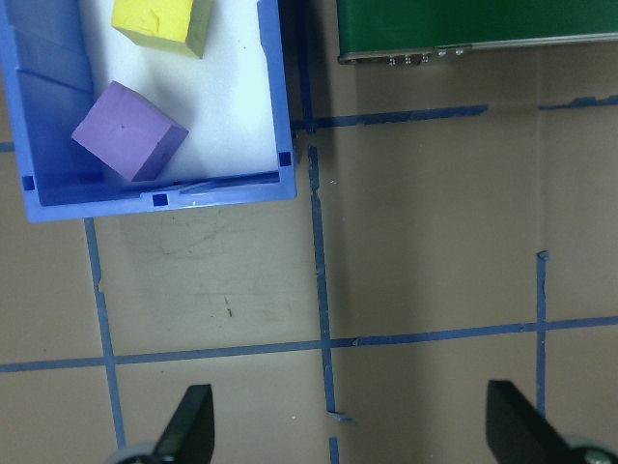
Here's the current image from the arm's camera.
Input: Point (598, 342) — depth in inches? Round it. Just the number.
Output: 19
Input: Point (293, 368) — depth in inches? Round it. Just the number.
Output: 20
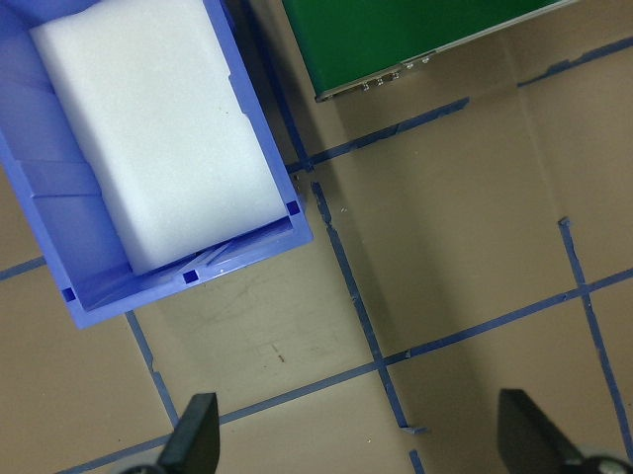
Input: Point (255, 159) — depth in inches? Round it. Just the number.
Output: 18
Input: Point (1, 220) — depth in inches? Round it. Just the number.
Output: 19
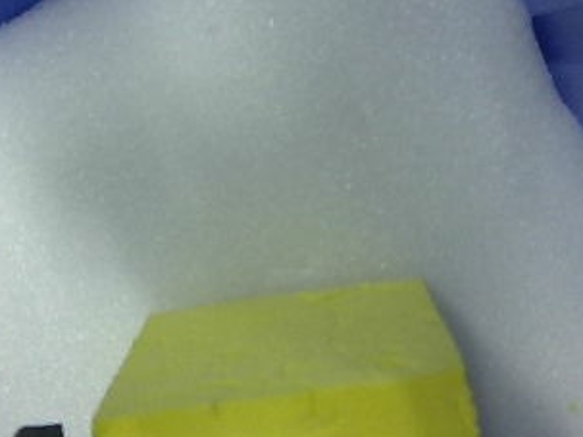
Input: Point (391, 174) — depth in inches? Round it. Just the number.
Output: 8
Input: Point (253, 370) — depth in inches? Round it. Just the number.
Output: 6
